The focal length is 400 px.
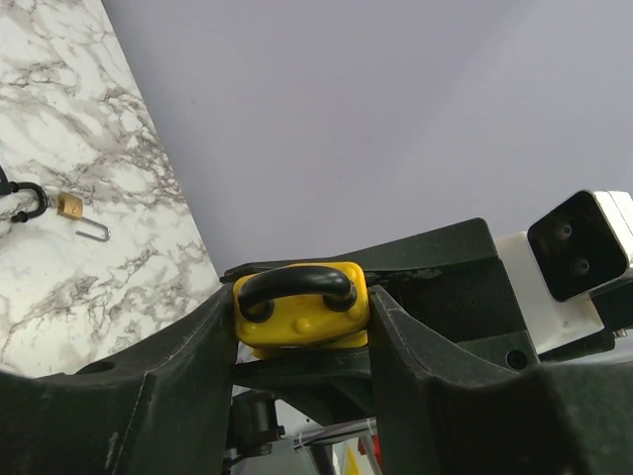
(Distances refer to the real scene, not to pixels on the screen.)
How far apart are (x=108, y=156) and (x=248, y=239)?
0.314 metres

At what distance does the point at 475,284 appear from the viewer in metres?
0.188

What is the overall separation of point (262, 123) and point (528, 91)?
1.591 ft

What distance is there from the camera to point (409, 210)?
0.766m

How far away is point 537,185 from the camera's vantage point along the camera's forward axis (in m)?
0.713

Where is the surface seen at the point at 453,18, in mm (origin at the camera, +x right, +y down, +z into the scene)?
(236, -375, 675)

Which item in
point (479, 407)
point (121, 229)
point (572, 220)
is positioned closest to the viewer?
point (479, 407)

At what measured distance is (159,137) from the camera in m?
0.779

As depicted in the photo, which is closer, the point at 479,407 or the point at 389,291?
the point at 479,407

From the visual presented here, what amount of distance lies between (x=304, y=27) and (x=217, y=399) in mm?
755

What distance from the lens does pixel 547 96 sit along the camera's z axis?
674 mm

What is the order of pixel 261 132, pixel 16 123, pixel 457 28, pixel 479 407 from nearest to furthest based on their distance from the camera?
pixel 479 407, pixel 16 123, pixel 457 28, pixel 261 132

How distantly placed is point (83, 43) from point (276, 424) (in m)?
0.673

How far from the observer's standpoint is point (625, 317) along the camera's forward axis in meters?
0.173

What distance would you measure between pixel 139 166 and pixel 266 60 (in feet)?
1.006

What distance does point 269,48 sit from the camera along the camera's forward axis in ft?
2.451

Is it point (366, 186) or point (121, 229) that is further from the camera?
point (366, 186)

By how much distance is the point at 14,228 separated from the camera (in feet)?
1.439

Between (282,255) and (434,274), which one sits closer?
(434,274)

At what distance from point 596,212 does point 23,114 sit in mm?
607

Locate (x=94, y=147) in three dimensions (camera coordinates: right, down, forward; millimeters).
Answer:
(-336, -137, 598)

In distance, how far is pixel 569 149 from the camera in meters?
0.687

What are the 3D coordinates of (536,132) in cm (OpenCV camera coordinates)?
(38.9, -18.5, 69.1)
